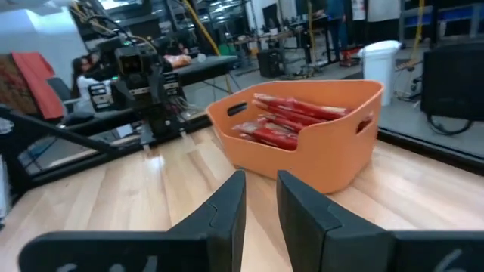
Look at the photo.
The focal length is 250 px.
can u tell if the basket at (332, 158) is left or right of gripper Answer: right
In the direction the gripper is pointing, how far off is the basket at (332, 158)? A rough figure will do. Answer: 0.18 m
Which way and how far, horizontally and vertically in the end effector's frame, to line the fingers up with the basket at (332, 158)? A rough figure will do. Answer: right: 0.11 m; down: 0.08 m
